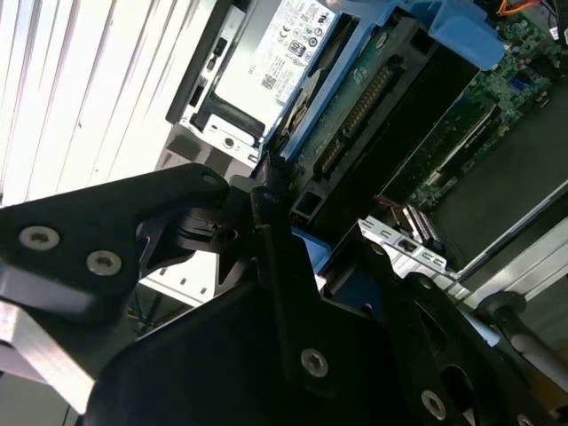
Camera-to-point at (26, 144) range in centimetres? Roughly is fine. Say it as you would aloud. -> fifty-one centimetres
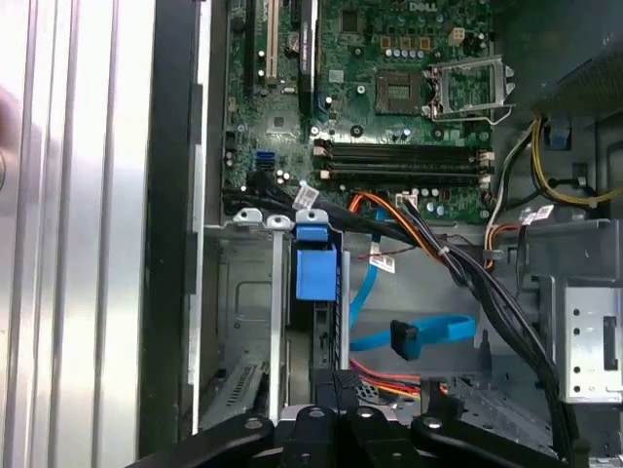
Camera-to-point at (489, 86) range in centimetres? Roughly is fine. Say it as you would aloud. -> thirty-six centimetres
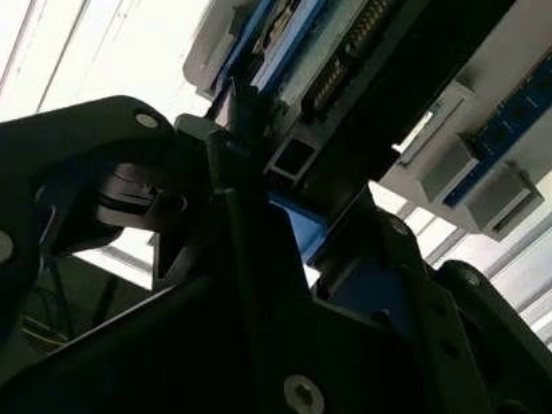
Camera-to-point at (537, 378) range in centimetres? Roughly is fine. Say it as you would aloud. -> ten centimetres
